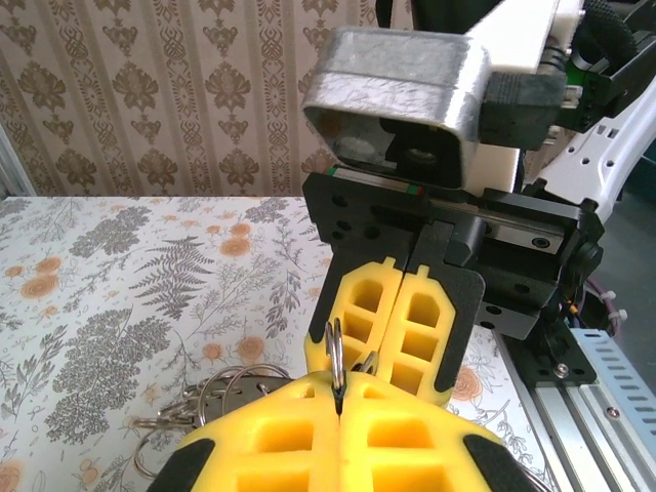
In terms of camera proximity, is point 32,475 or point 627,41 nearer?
point 627,41

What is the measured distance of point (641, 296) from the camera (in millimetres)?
479

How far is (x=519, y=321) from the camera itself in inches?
6.54

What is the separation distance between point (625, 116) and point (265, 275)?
1.315 feet

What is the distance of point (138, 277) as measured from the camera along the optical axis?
499mm

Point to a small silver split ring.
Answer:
(335, 354)

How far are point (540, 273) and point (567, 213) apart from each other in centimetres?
2.5

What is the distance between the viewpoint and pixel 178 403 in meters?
0.364

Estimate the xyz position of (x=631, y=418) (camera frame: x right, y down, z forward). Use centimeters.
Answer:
(27.1, 15.5, 35.6)

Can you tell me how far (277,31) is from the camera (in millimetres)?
556

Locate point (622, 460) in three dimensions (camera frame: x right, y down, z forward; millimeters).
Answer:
(241, 177, 328)

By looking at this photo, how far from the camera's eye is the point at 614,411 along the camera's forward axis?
1.167 feet

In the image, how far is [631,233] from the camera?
0.583 metres

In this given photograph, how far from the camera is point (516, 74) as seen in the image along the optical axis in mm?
85

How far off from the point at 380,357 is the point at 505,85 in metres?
0.086

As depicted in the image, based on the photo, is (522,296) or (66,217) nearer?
(522,296)

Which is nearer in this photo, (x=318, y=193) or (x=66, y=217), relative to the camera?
(x=318, y=193)

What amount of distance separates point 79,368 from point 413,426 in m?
0.425
